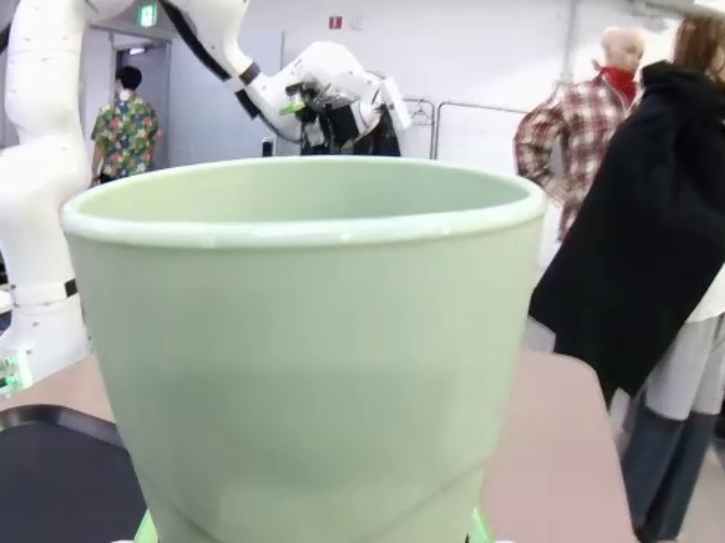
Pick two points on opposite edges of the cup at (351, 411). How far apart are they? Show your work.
Physical size ≈ 6.2 cm
Edges: (117, 419), (502, 407)
Size in pixels = √((502 - 117)² + (419 - 407)²) = 385 px
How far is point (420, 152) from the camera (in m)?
3.689
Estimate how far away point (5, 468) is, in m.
0.387
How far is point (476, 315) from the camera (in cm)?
6.6
